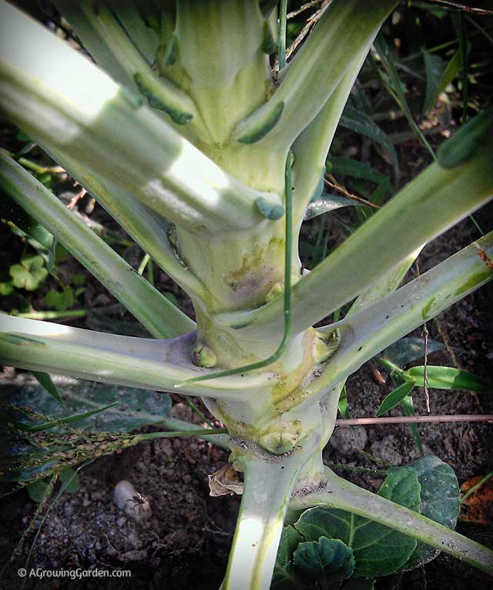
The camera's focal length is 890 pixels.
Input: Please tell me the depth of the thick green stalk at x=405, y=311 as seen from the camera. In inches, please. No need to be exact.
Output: Roughly 14 inches from the viewpoint.
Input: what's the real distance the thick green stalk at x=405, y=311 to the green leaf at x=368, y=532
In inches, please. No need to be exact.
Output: Approximately 4 inches.
